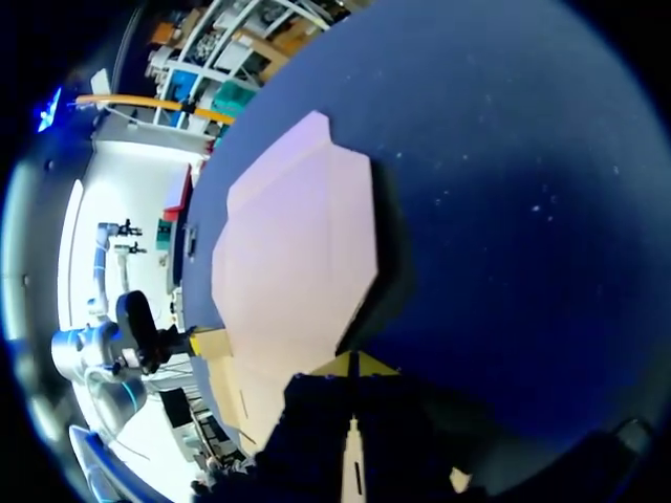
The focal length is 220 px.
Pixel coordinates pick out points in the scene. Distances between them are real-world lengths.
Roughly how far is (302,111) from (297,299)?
176mm

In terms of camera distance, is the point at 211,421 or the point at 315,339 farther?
the point at 211,421

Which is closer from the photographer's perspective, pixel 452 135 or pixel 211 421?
pixel 452 135

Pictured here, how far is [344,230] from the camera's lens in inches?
4.78

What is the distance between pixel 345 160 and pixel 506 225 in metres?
0.099

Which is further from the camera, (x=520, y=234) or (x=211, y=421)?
(x=211, y=421)

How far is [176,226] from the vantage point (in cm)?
95.8

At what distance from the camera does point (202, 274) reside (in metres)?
0.356

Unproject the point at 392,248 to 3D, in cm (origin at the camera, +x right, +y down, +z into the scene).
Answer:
(2.0, -1.0, 10.5)

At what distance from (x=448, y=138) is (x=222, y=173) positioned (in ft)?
1.264

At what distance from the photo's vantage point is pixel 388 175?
10.8cm

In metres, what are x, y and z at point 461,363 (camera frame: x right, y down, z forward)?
(0.048, 0.041, 0.080)

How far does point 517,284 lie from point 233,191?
0.318m

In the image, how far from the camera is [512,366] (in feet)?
0.215

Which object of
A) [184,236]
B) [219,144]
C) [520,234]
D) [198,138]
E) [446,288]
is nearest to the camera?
[520,234]

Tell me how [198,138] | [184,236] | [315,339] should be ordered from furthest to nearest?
[198,138] → [184,236] → [315,339]

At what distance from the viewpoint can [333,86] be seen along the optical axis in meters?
0.145

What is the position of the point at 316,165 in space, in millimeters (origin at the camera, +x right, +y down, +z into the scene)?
(-25, -74, 143)

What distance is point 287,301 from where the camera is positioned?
0.507 ft

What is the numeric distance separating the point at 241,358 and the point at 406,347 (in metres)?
0.205

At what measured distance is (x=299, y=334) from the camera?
145 mm

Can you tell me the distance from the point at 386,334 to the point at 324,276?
0.166ft

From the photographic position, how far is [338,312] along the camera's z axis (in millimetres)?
122
